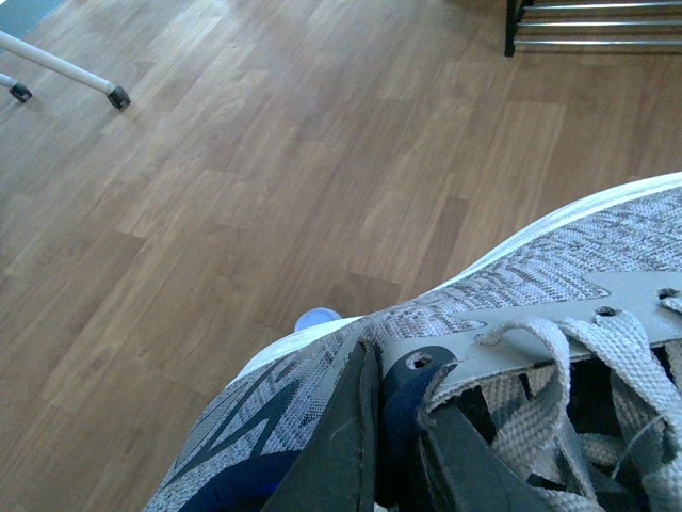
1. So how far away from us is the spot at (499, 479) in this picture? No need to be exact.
0.06 metres
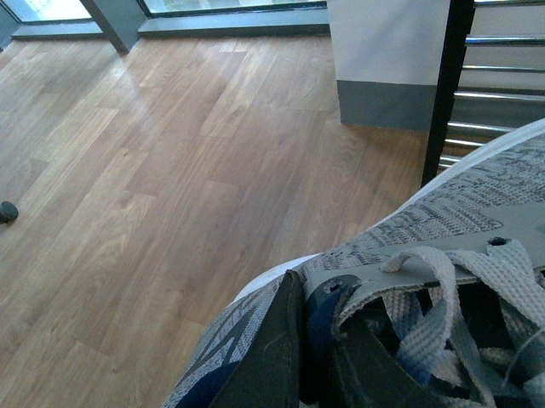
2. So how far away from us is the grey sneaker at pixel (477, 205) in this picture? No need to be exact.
0.11 metres
